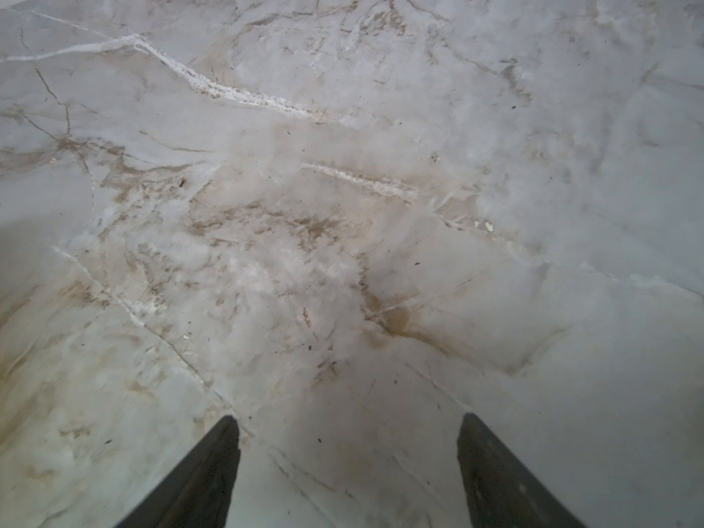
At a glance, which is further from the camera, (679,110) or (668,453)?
(679,110)

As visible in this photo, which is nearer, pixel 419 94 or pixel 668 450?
pixel 668 450

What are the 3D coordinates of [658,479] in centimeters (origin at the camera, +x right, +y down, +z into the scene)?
(10.9, 7.2, 10.8)

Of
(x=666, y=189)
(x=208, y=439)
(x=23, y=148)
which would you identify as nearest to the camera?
(x=208, y=439)

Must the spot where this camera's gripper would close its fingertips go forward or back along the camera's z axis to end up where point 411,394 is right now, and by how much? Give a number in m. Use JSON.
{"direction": "forward", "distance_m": 0.032}

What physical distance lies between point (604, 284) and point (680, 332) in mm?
30

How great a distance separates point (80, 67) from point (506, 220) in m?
0.329

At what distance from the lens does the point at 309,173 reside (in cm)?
17.0

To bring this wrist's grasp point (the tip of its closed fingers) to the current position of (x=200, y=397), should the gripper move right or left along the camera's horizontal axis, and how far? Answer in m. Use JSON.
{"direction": "left", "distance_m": 0.068}

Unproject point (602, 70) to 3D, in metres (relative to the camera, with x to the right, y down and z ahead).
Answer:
(0.141, -0.102, 0.167)

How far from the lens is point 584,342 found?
0.410ft

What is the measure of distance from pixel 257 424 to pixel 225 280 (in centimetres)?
6.7

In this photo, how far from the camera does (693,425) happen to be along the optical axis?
0.112 meters

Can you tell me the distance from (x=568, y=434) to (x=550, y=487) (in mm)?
19

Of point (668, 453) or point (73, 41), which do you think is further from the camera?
point (73, 41)

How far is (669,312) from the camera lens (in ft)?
0.409

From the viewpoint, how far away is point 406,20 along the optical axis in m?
0.200

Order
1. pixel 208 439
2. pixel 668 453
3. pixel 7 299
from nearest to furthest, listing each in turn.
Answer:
pixel 208 439, pixel 668 453, pixel 7 299

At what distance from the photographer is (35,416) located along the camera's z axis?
144mm

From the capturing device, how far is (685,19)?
0.561 ft

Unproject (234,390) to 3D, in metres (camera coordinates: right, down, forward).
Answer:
(-0.054, 0.054, 0.136)

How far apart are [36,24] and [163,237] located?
10.70 inches

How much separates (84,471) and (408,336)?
0.156m

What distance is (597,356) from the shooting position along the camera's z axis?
0.123 meters

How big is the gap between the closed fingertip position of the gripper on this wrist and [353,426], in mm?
34

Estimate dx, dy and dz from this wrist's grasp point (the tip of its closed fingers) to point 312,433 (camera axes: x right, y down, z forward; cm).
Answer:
(-1.5, 1.8, 3.2)

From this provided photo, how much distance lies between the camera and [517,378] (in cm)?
12.4
